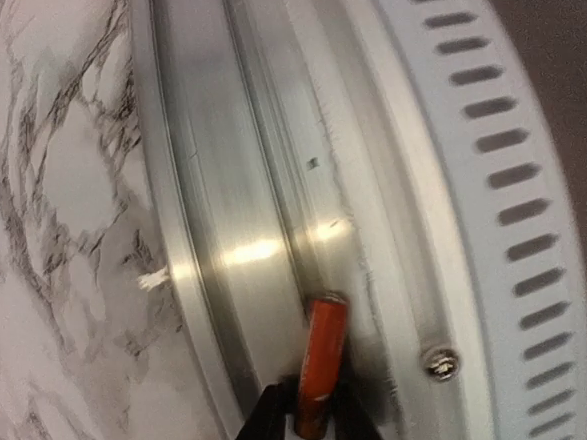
Which of the two, the point at 396,262 or the point at 65,248, is further from the camera?
Answer:
point at 65,248
Less than 2 inches from the camera: is that where the point at 107,84 is? Write 1 for yes and 0 for no.
Answer:
0
How far is the point at 391,345 from me, looking through this camera? [inches] Number only.
Answer:
3.5
Range to the point at 53,198? [inches] Number only.
Answer:
4.6
How far does the camera sit from the point at 517,139? [inches] Number only.
Answer:
3.3
How far does the point at 376,143 lie from the point of view of this shot? [inches] Number only.
Answer:
3.6
Between the point at 517,139 and the point at 107,84, how far is it? [inches] Number only.
Answer:
5.7
Estimate, in the real 3D scene, the distance from the point at 391,345 to the point at 65,248. [inches] Number only.
Answer:
4.9
